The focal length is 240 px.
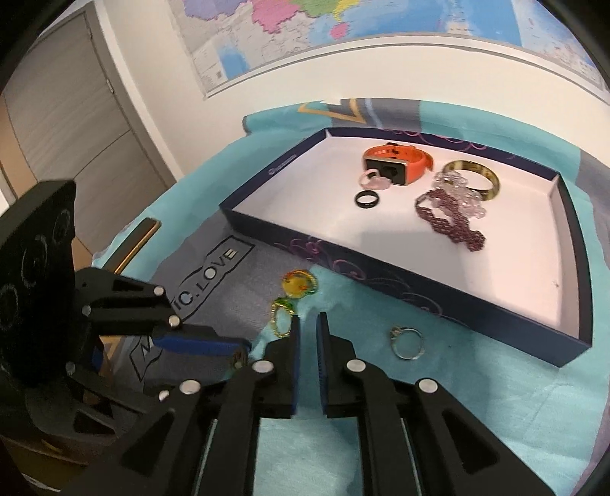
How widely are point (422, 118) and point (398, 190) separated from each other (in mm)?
178

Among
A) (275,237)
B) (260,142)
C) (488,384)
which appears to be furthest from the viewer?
(260,142)

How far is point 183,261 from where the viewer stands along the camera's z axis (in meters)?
0.221

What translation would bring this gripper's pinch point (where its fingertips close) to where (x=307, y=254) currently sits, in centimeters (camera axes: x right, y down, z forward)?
(0.0, -4.3, 3.3)

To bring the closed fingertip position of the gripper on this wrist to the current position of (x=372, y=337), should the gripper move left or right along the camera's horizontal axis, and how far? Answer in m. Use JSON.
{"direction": "right", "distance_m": 0.036}

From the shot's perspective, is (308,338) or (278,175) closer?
(308,338)

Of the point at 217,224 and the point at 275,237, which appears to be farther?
the point at 217,224

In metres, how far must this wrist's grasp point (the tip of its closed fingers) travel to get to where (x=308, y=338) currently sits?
0.009

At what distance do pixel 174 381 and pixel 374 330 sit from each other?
14.2 cm

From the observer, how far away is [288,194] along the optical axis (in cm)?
23.8

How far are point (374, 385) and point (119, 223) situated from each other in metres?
1.420

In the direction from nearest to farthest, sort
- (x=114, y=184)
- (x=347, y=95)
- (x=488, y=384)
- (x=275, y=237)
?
(x=488, y=384) < (x=275, y=237) < (x=347, y=95) < (x=114, y=184)

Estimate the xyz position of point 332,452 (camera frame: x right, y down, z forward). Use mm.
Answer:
(13, 92, 86)

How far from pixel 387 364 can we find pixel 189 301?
6.31 inches

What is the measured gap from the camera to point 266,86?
40.7 cm

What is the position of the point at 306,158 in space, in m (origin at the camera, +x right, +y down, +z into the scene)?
(0.001, -0.129, 0.265)

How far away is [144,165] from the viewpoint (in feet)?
3.296

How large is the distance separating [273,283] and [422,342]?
4.28 inches

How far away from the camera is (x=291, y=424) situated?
0.334ft

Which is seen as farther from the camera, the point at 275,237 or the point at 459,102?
the point at 459,102

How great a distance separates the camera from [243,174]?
0.323 metres

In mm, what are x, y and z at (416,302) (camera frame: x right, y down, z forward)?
(61, 21, 119)

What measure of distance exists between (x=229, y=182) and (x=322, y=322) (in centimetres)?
28.3

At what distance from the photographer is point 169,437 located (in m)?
0.042

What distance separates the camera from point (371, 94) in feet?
0.980

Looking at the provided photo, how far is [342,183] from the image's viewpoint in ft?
0.732

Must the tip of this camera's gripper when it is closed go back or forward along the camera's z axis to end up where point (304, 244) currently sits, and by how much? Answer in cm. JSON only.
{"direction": "forward", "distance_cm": 2.4}
